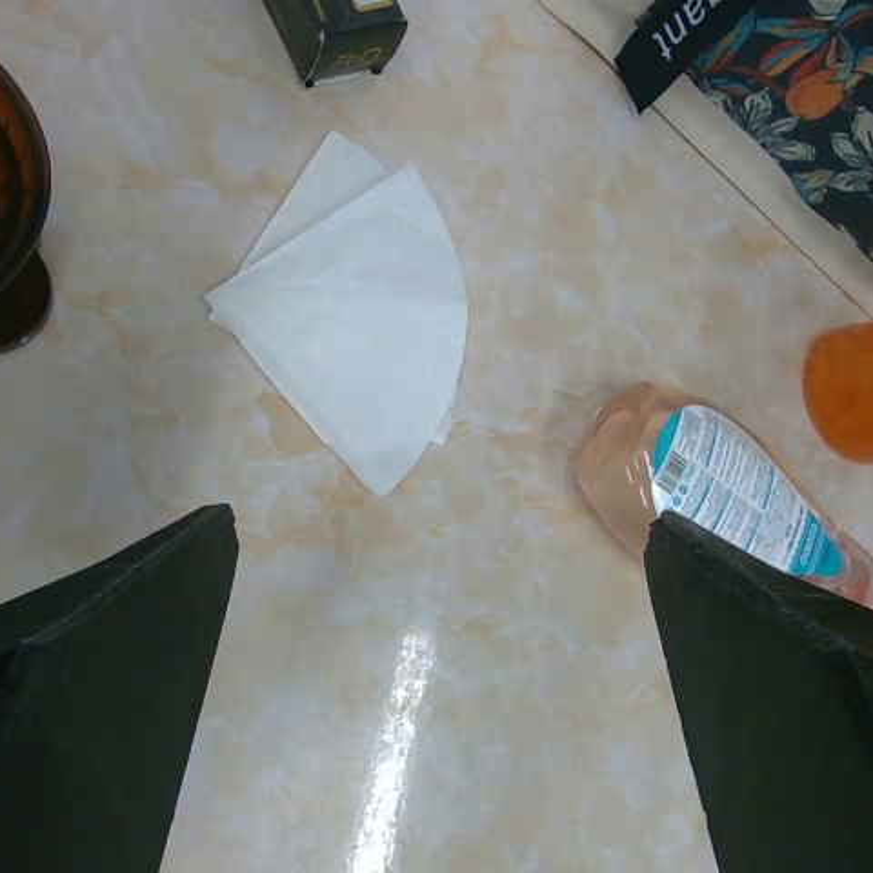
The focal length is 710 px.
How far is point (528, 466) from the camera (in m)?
0.352
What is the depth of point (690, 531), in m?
0.127
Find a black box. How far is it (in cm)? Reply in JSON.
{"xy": [335, 37], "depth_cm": 30.5}
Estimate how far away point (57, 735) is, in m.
0.082
